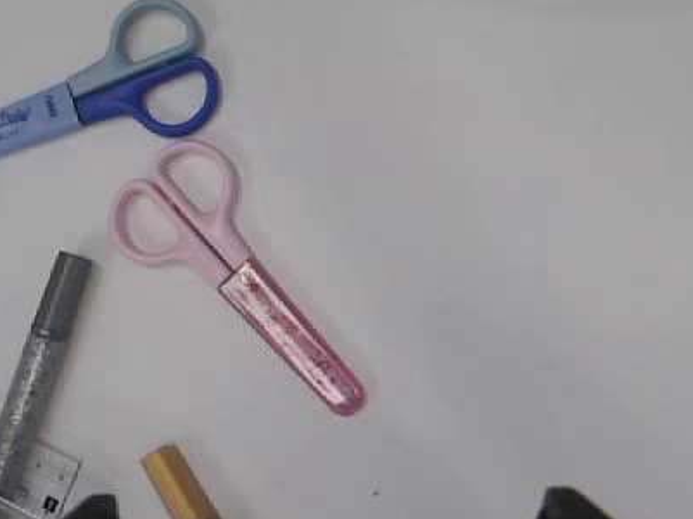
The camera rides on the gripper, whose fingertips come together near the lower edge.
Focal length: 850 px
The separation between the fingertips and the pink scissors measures 214 mm.
